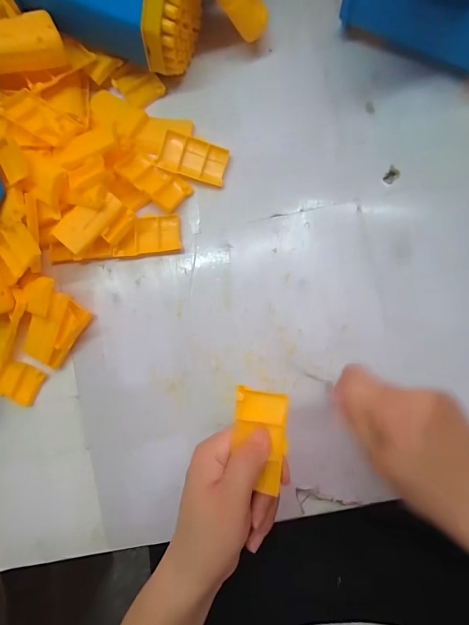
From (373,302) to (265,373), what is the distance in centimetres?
11.7

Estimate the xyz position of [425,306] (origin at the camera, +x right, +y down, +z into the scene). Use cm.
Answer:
(16.9, -0.5, 29.3)

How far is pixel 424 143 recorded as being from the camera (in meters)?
0.296

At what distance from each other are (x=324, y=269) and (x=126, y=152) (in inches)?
8.37

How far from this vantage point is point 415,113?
0.299 metres

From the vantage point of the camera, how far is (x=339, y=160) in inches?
12.06

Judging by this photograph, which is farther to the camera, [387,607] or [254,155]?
[387,607]

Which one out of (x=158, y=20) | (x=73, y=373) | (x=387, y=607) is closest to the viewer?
(x=158, y=20)

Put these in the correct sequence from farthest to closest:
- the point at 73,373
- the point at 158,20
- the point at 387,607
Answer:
the point at 387,607, the point at 73,373, the point at 158,20

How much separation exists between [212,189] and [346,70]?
0.167 meters

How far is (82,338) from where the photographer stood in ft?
1.053

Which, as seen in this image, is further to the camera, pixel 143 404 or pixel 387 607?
pixel 387 607

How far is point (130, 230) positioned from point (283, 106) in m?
0.191

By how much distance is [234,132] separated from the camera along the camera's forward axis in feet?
1.063

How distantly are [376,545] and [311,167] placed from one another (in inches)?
18.13

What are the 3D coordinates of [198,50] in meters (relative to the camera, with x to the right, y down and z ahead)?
(-0.035, -0.257, 0.324)

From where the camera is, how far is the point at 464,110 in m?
0.298

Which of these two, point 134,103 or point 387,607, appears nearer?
point 134,103

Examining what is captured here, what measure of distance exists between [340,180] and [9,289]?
1.049ft

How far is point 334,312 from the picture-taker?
301mm

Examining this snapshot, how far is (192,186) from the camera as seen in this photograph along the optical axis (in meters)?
0.316

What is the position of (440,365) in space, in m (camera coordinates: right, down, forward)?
(0.179, 0.046, 0.288)

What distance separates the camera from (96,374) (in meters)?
0.317
